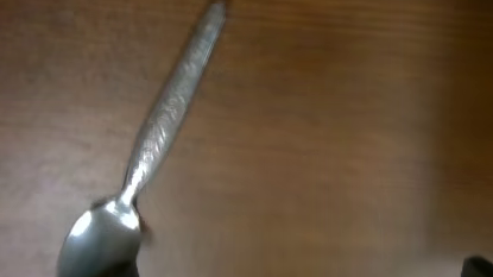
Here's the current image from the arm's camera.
**For the slowest grab of the grey metal handle located at (157, 133), should the gripper parked at the right or left edge of the picture be used? Format: JSON**
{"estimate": "right"}

**From the viewpoint of someone looking back toward the camera, is the grey metal handle located at (157, 133) on their right or left? Format: JSON**
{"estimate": "right"}

